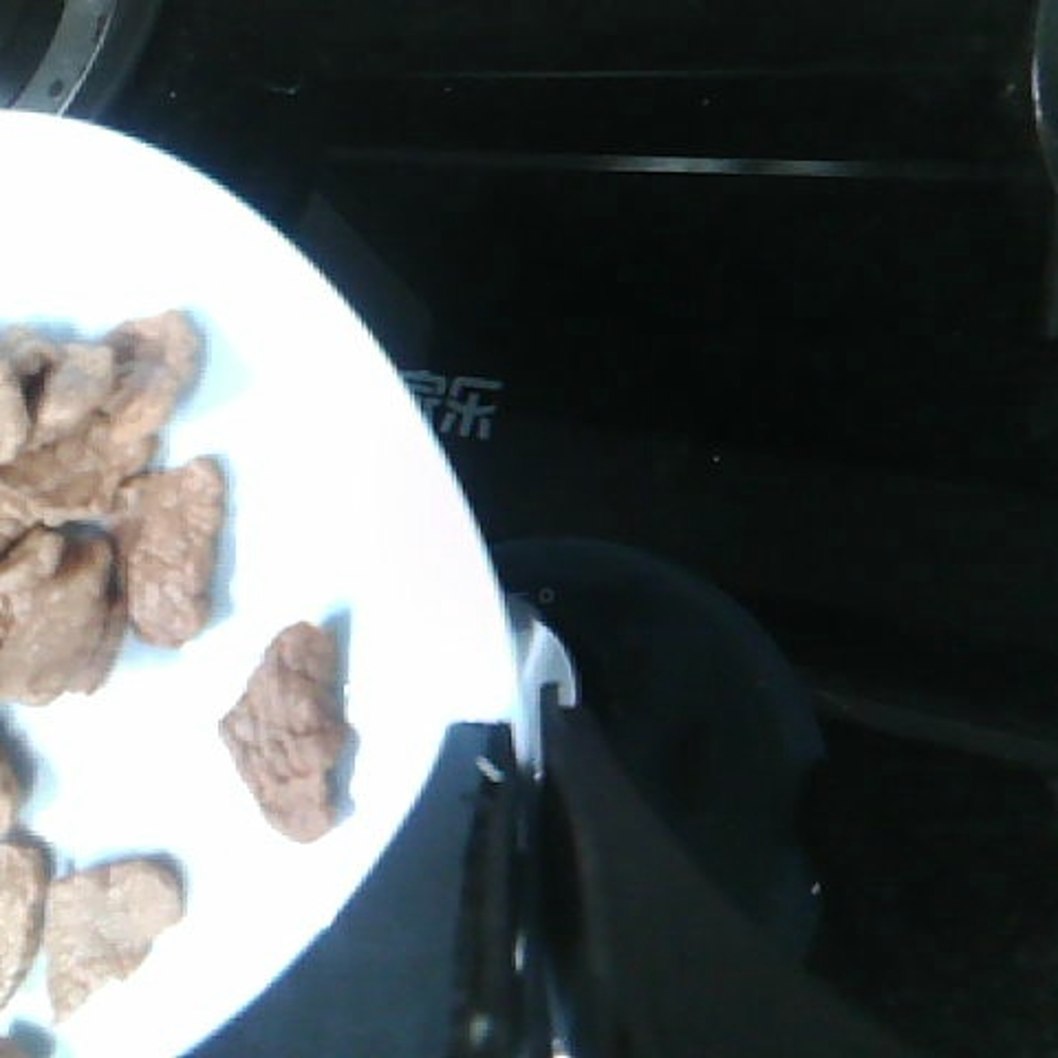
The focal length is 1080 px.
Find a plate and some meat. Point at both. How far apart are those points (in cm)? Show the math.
Plate: at (67, 225), depth ≈ 13.7 cm
Meat: at (283, 732), depth ≈ 13.6 cm
Difference in the image plane ≈ 6.9 cm
Depth difference = 13.7 − 13.6 = 0.1 cm
Straight-line distance = √(difference in the image plane² + depth difference²) = √(6.9² + 0.1²) = 6.9 cm
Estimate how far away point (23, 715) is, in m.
0.153
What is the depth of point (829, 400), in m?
0.230
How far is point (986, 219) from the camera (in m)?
0.228
